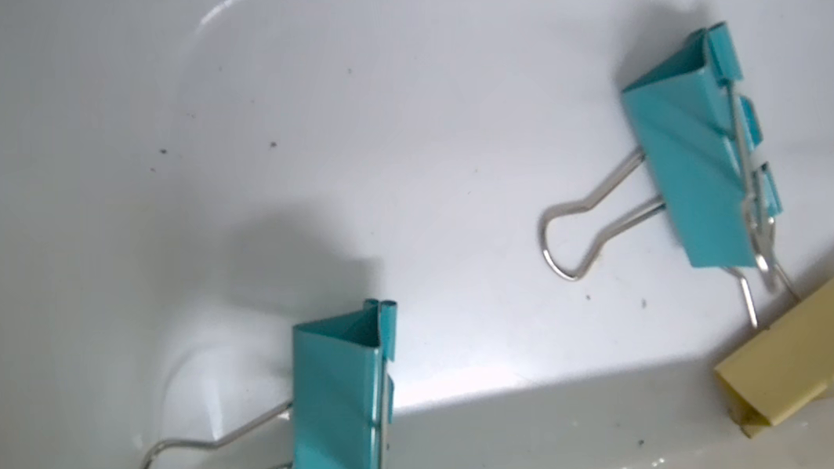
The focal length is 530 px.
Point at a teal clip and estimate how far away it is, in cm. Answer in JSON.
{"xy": [334, 430], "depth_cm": 12.0}
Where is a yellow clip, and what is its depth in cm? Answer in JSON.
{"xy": [818, 350], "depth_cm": 14.8}
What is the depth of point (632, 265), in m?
0.137
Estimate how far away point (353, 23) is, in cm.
10.6
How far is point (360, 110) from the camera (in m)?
0.111
